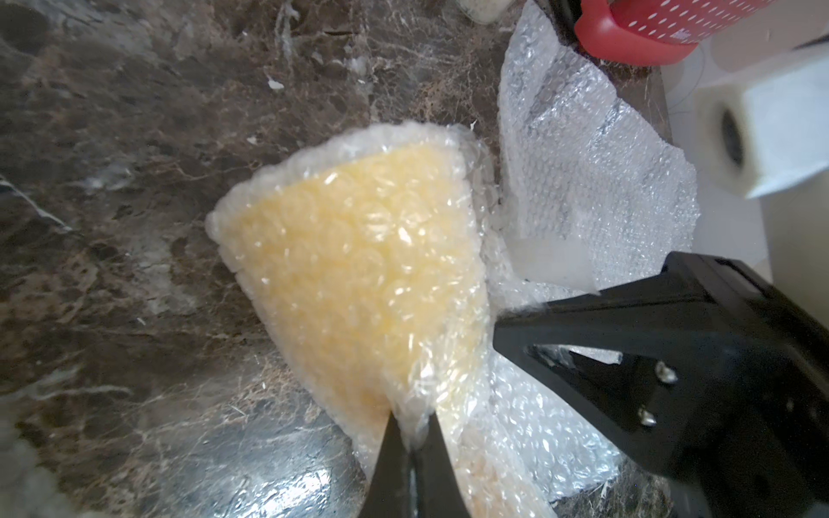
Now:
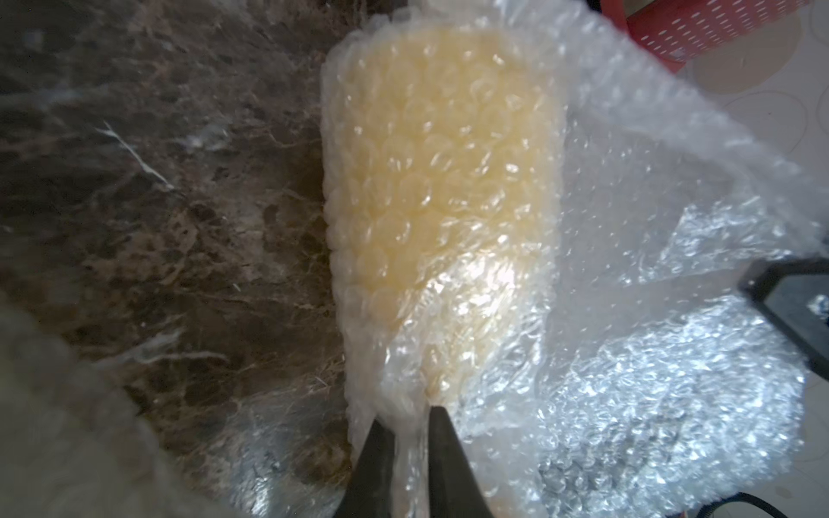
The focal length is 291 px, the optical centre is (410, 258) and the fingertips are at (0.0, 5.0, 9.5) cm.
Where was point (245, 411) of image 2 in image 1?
[151, 442]
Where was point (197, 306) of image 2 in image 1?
[97, 341]
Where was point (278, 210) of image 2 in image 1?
[187, 243]
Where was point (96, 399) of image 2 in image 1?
out of view
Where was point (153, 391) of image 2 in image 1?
[49, 426]
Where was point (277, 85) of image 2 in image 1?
[187, 119]
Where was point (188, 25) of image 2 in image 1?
[86, 71]
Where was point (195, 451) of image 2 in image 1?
[95, 483]
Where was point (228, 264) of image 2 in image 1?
[131, 299]
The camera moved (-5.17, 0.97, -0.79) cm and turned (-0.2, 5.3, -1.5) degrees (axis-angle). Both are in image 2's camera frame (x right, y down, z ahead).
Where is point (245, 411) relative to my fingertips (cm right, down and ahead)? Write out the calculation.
Match in image 1: (151, 442)
Lens distortion: small
Corrected for the turn = (151, 442) rotated by (0.2, -5.3, 1.5) degrees = (94, 450)
Parallax in x = 94 - 245 = -151 px
Pixels from centre = 94 - 410 = -316 px
Depth = (focal length × move right - pixels from centre × move ahead) / parallax = (291 × (-5.17) - (-316) × (-0.79)) / (-151) = (-1504.47 - 249.64) / (-151) = -1754.11 / (-151) = 11.6 cm
Right of the camera ≈ -6.6 cm
Down from the camera ≈ 5.7 cm
From the fingertips = (right, down, depth) - fingertips = (-6.6, 5.7, 11.6) - (0.0, 5.0, 9.5) = (-6.6, 0.7, 2.1) cm
Between the fingers? no
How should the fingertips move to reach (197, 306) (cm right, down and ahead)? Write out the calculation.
Match in image 1: (97, 341)
Lens distortion: small
Corrected for the turn = (97, 341) rotated by (0.2, -5.3, 1.5) degrees = (30, 340)
Parallax in x = 30 - 197 = -167 px
Pixels from centre = 30 - 410 = -380 px
Depth = (focal length × move right - pixels from centre × move ahead) / parallax = (291 × (-5.17) - (-380) × (-0.79)) / (-167) = (-1504.47 - 300.2) / (-167) = -1804.67 / (-167) = 10.8 cm
Right of the camera = (x - centre x) × depth / focal length = (197 - 410) × 10.8 / 291 = -7.9 cm
Down from the camera = (y - centre y) × depth / focal length = (306 - 258) × 10.8 / 291 = 1.8 cm
From the fingertips = (right, down, depth) - fingertips = (-7.9, 1.8, 10.8) - (0.0, 5.0, 9.5) = (-7.9, -3.2, 1.3) cm
Between the fingers? no
